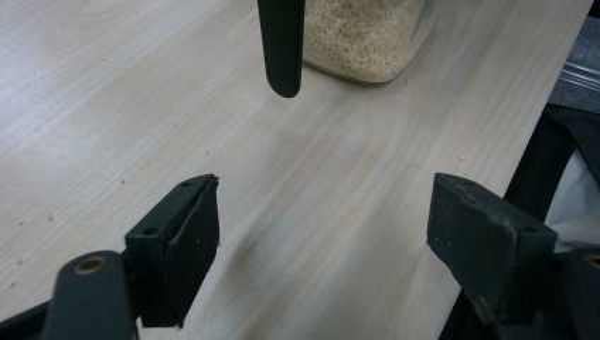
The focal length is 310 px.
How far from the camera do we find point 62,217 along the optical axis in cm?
13.0

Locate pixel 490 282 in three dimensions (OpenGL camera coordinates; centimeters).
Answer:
(4.3, -2.6, -6.9)

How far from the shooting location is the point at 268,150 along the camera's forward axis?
140mm

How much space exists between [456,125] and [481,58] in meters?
0.05

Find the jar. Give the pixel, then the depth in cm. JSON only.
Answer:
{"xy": [361, 34], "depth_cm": 15.5}

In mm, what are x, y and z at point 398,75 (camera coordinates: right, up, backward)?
(50, 48, -157)

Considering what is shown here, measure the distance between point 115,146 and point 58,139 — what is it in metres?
0.03

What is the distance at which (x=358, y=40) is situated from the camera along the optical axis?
0.15 meters

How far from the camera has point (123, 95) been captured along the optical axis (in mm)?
162

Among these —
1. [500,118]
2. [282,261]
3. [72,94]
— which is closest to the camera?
[282,261]

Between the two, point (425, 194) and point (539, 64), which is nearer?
point (425, 194)

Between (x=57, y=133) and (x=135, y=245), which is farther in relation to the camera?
(x=57, y=133)

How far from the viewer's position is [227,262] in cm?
11.7

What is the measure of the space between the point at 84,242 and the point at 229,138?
74mm

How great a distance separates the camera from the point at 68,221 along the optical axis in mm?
129

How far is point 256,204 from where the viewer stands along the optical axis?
0.13m

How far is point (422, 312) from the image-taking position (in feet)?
0.34

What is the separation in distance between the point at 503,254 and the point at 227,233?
9.3 cm
